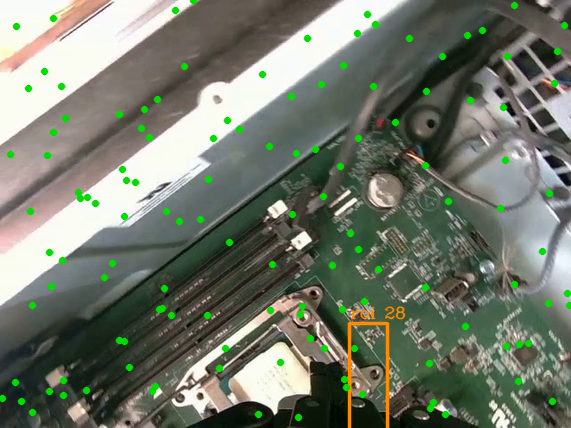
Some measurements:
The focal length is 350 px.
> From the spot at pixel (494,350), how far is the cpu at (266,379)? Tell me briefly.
5.1 inches or so.
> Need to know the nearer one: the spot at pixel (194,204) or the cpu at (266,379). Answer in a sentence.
I'd say the spot at pixel (194,204).
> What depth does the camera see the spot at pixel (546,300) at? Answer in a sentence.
The depth is 8.4 inches.
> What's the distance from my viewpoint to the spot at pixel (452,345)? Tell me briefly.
About 7.8 inches.
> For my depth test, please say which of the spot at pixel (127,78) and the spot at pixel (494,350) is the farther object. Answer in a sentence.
The spot at pixel (494,350) is further away.
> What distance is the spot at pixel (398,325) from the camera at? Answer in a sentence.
The camera is 7.8 inches from the spot at pixel (398,325).
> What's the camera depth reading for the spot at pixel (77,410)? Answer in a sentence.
The camera is 6.9 inches from the spot at pixel (77,410).
